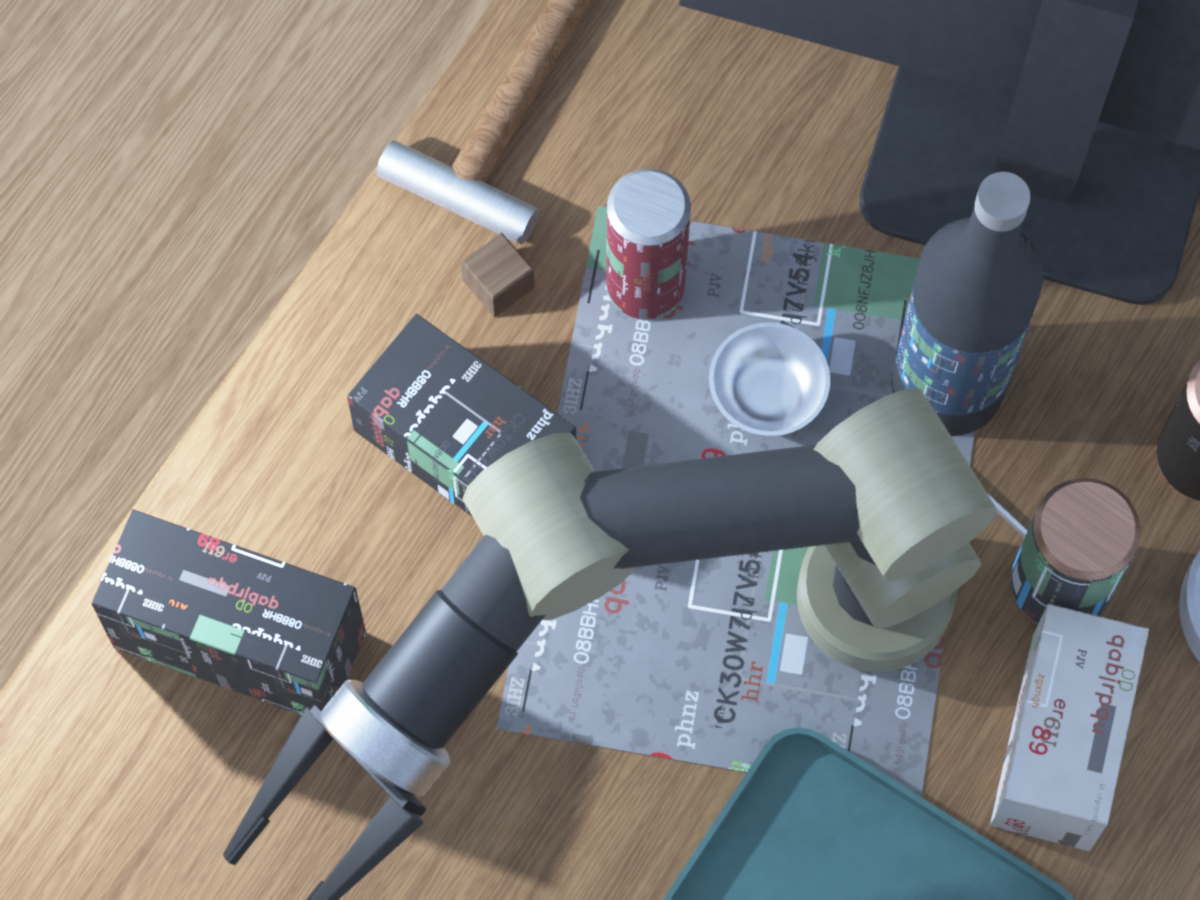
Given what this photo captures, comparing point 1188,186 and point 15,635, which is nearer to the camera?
point 1188,186

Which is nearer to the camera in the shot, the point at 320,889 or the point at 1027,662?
the point at 320,889

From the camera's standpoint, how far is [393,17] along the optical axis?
114.01 inches

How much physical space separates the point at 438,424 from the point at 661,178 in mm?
211

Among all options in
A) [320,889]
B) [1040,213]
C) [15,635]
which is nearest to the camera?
[320,889]

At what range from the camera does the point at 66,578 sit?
2714mm

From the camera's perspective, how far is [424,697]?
1.85m

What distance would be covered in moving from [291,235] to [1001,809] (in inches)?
42.95

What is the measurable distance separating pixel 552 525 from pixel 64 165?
1.14 meters

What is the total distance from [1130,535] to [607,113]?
1.593 ft

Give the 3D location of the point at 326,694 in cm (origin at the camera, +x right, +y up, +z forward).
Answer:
(-17.1, -15.3, 197.9)

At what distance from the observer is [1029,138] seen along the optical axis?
206.7 cm

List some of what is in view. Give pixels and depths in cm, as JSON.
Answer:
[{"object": "box", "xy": [229, 614], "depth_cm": 194.6}]

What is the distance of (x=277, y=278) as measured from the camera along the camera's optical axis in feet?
9.21

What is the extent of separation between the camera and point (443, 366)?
2.04 metres

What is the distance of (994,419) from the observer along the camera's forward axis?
2.10 metres

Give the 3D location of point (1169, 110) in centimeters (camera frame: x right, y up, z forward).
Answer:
(36.5, 21.8, 203.1)

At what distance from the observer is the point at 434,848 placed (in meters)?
2.00
